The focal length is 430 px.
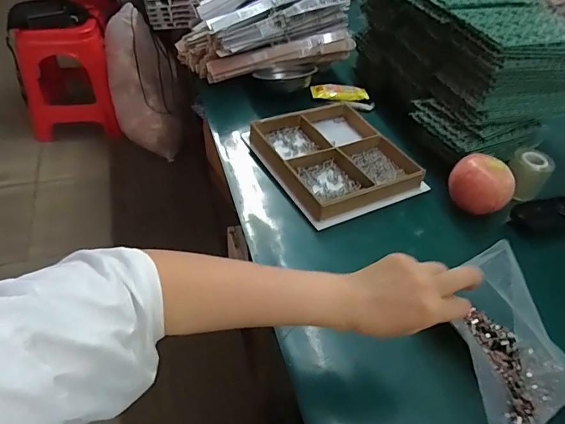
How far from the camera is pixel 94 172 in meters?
1.669

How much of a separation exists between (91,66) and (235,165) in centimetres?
124.2

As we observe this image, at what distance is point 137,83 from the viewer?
163.0 cm

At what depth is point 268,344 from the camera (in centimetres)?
113.4

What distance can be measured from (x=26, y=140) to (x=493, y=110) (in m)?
1.750

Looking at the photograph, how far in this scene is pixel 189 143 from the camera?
1.674 metres

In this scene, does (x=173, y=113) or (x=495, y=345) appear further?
(x=173, y=113)

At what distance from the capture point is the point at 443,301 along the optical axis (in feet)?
1.217

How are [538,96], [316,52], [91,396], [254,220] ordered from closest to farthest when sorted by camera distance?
[91,396] → [254,220] → [538,96] → [316,52]

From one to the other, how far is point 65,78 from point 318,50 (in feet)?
4.728

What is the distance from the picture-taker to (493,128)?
673 millimetres

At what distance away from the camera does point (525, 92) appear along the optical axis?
0.672m

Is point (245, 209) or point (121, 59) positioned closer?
point (245, 209)

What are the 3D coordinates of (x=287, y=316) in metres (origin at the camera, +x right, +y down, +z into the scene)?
(0.004, 0.095, 0.390)

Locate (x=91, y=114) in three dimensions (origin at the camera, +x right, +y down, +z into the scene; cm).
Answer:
(-76.2, -38.8, 171.8)

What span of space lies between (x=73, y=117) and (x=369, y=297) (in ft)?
5.510

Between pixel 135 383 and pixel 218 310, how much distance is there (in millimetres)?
86

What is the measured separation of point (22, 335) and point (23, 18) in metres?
1.653

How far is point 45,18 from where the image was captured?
4.954 ft

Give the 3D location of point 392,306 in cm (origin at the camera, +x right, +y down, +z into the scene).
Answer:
(9.5, 8.2, 37.5)

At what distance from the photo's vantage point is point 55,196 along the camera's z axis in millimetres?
1612

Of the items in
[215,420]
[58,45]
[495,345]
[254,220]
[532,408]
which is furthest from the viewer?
[58,45]

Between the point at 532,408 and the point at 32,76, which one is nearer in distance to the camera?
the point at 532,408
